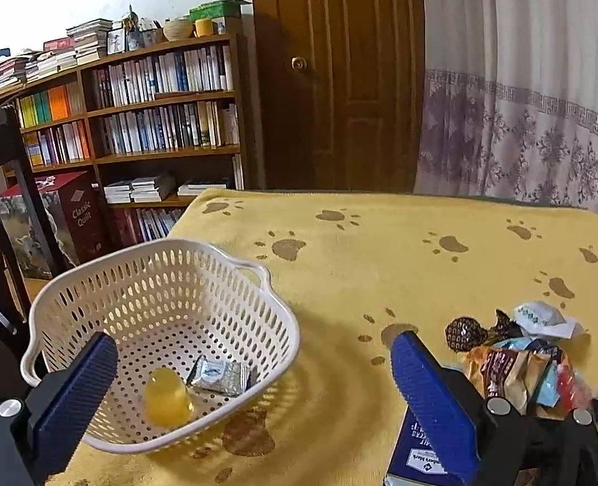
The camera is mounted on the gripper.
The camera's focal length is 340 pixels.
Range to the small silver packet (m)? 0.233 meters
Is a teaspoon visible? no
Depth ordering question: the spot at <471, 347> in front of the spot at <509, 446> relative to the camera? no
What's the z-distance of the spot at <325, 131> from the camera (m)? 1.641 meters
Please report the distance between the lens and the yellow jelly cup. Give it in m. 0.196 meters
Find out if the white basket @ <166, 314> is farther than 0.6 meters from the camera no
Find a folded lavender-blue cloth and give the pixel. not in view
